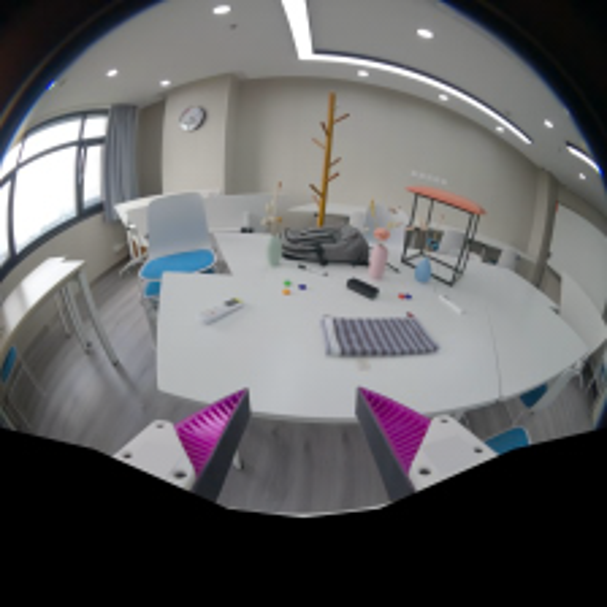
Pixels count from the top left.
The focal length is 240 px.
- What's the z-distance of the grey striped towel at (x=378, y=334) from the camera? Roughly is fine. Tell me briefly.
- Depth: 27 in.
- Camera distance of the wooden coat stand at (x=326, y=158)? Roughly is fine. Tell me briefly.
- I'd say 55 in.
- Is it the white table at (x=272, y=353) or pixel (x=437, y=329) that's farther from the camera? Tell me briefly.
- Pixel (x=437, y=329) is farther.
